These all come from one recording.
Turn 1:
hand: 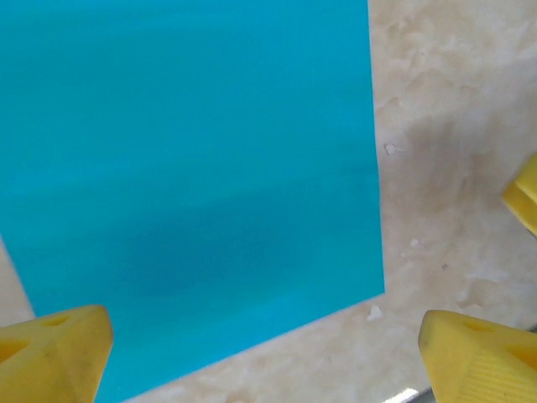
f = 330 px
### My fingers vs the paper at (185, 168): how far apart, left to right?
39 mm to the left

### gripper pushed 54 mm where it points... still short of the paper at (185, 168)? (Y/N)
Y

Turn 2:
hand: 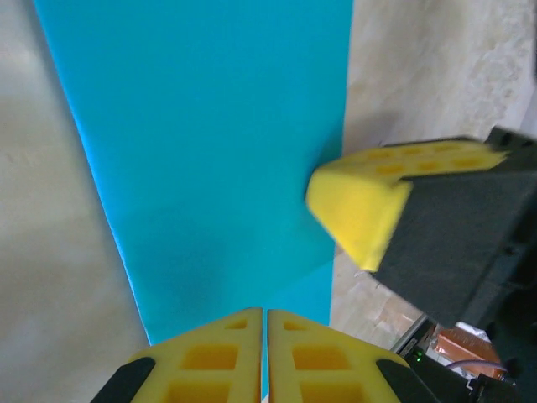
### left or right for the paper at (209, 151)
left

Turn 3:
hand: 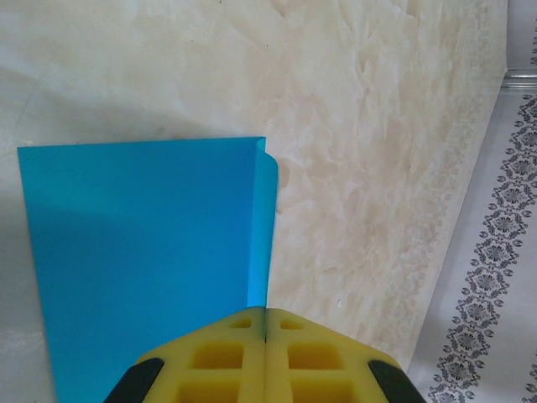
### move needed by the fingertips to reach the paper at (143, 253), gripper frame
43 mm to the left, 6 mm up and 27 mm forward

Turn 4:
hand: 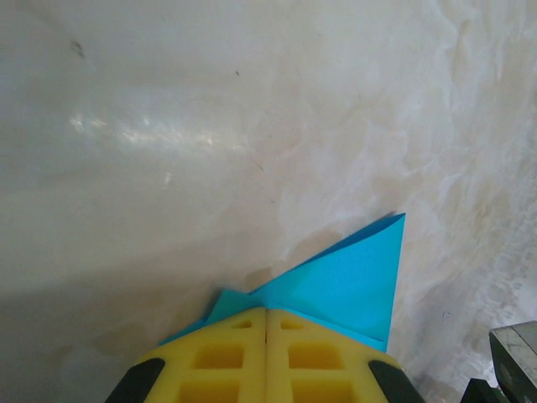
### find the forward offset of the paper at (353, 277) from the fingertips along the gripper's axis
approx. 27 mm

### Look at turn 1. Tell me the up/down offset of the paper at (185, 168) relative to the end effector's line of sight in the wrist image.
17 mm up

